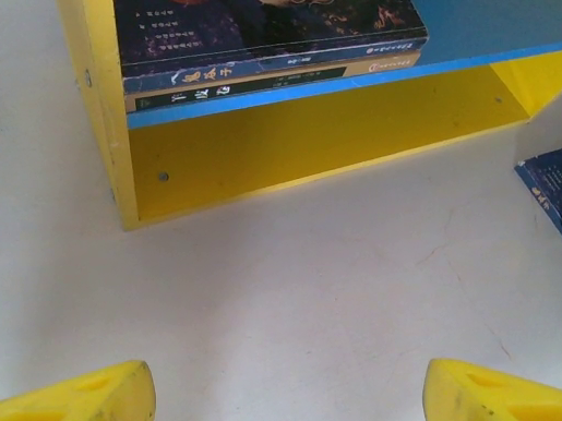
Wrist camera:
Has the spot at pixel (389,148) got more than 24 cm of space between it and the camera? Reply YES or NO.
YES
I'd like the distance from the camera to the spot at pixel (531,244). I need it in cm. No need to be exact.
45 cm
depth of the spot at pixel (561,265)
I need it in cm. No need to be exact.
45 cm
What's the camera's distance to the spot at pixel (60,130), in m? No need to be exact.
0.39 m
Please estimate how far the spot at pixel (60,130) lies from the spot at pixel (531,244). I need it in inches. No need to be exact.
19 in
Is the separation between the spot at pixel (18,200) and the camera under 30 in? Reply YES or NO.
YES
